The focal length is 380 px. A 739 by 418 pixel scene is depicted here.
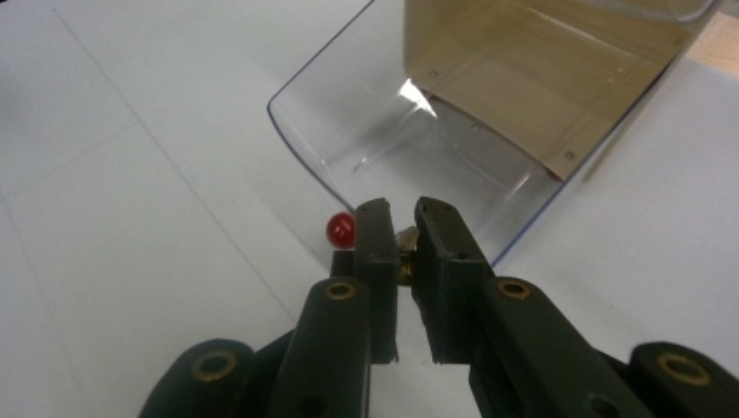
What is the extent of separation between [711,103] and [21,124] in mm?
456

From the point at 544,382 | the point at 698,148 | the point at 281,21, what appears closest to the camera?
the point at 544,382

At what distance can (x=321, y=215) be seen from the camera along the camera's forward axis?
0.691 ft

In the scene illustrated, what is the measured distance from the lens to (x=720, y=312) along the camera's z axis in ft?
0.555

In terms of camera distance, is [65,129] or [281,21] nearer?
[65,129]

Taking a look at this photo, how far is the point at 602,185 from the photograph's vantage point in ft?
0.679

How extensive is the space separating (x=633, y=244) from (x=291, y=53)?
0.252 m

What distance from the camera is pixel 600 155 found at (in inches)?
8.52

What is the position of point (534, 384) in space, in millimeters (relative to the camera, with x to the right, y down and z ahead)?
(22, 23, 49)

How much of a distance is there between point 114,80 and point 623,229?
0.352m

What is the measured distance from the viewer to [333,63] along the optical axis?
25.5 cm

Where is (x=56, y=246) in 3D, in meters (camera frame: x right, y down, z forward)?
(-0.177, 0.022, 0.213)

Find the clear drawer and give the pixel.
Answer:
(384, 138)

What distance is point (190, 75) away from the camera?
0.916ft

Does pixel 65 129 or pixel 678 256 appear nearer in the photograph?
pixel 678 256

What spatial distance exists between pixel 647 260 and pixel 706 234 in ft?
0.118

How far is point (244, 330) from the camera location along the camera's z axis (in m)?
0.180

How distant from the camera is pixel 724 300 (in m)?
0.172
